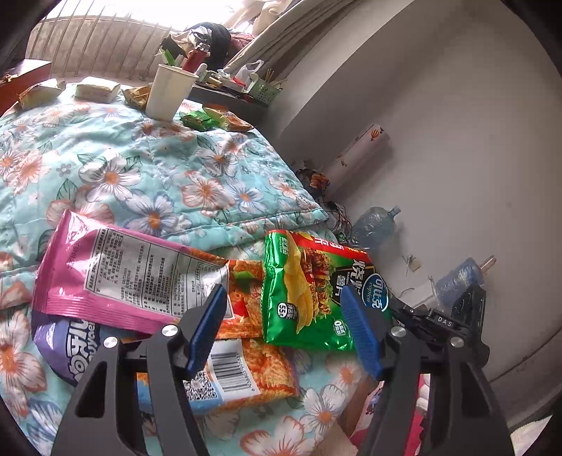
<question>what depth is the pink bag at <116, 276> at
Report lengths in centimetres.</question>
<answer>11.8</answer>
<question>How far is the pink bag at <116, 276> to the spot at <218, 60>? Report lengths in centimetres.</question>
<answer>155.3</answer>
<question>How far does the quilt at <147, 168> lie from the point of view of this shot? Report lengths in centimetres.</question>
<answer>19.6</answer>
